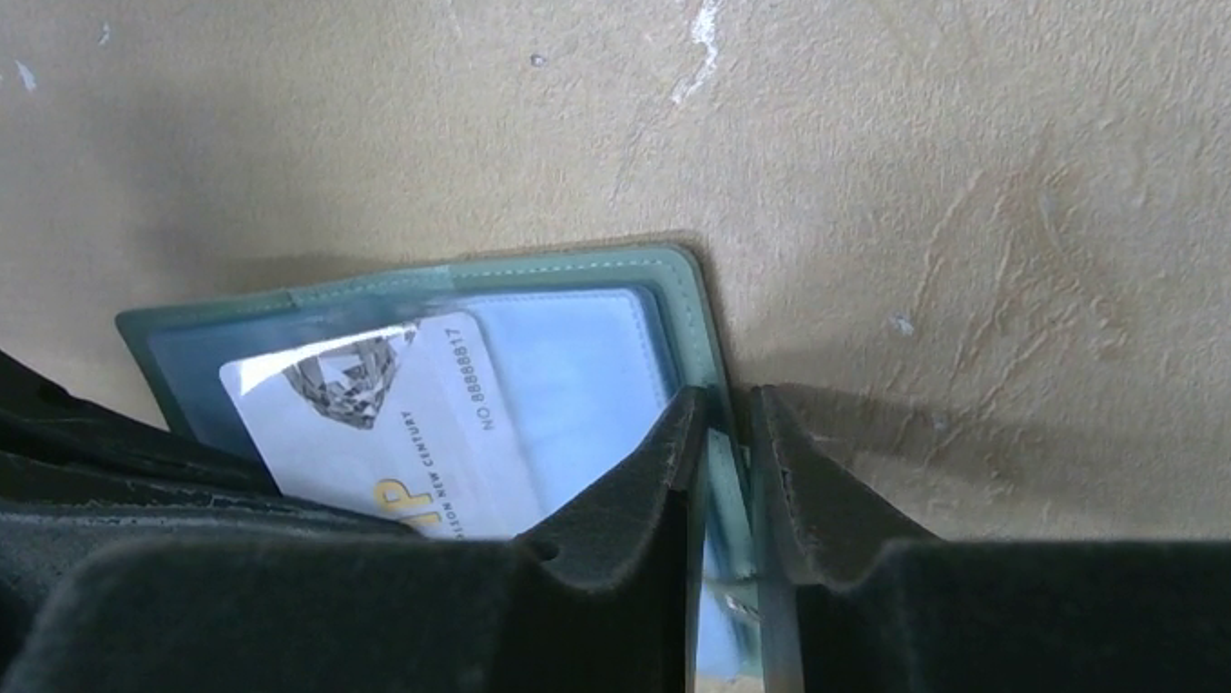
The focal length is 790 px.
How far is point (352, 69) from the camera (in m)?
0.156
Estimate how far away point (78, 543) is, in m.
0.151
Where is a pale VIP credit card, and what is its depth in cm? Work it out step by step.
Location: (378, 418)
Edges: (271, 471), (510, 416)
Apparent size = √((510 - 271)² + (471 - 416)²) = 245 px
True size ≈ 5.5 cm
Depth = focal length · true size / apparent size = 790 · 5.5 / 245 = 17.7 cm
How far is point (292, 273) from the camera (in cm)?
18.7
